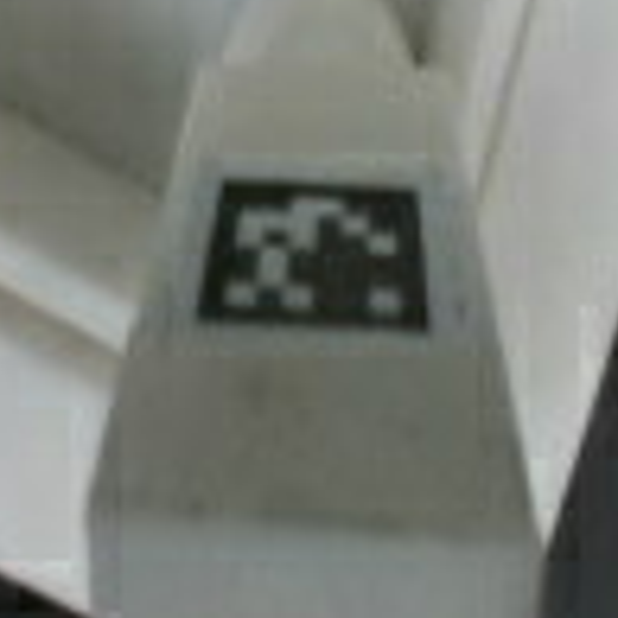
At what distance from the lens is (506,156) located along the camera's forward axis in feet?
0.424

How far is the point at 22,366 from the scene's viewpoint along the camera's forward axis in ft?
0.440

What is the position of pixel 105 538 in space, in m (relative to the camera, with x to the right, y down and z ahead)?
(-0.013, 0.009, 0.066)

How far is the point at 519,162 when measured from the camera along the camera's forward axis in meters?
0.130

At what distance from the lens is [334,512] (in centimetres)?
6.7

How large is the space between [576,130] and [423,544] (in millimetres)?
70

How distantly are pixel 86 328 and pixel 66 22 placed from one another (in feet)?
0.100

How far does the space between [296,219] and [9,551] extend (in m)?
0.070

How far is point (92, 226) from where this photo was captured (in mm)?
142

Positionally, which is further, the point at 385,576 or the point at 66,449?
the point at 66,449

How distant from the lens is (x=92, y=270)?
0.135 meters

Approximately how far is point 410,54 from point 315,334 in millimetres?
78

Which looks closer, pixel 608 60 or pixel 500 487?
pixel 500 487

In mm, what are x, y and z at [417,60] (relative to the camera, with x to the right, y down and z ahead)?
(16, -21, 153)

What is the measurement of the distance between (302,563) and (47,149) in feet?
0.311

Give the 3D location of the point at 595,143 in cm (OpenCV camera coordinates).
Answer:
(3.6, -1.2, 12.9)

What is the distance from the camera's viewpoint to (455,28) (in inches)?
5.46

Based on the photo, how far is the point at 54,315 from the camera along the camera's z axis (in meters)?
0.135

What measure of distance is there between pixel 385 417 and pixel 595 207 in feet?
0.220

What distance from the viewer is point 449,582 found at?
67 mm
